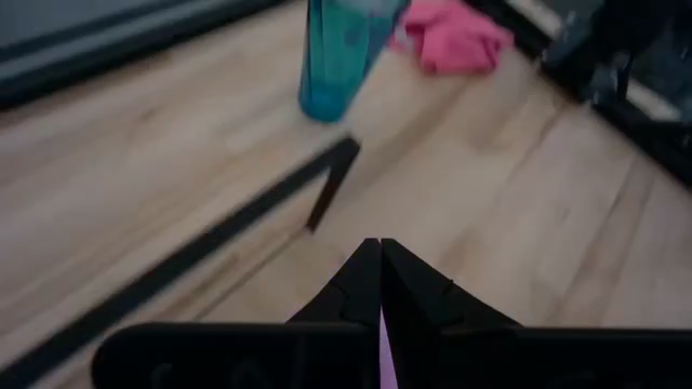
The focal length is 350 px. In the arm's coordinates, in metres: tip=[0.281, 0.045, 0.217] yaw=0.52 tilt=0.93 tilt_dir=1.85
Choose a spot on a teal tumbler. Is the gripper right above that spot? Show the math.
Teal tumbler: pixel (351, 25)
Spot straight below the gripper: (278, 353)
Gap right in the image ≈ 0.015 m
Gap up in the image ≈ 0.240 m
Image right, in the arm's axes = (cos(yaw), sin(yaw)) = (cos(0.52), sin(0.52)) = (0.868, 0.497)
Image up, in the arm's axes = (-sin(yaw), cos(yaw)) = (-0.497, 0.868)
Move = gap right · image right + gap up · image up = 0.015 · (0.868, 0.497) + 0.240 · (-0.497, 0.868) = (-0.106, 0.216) m
Goal = tip + move = (0.281, 0.045) + (-0.106, 0.216) = (0.175, 0.261) m
Distance to move = √((-0.106)² + 0.216²) = 0.241 m
Lined up (within 0.02 m)? 0.241 ≥ 0.02, so no
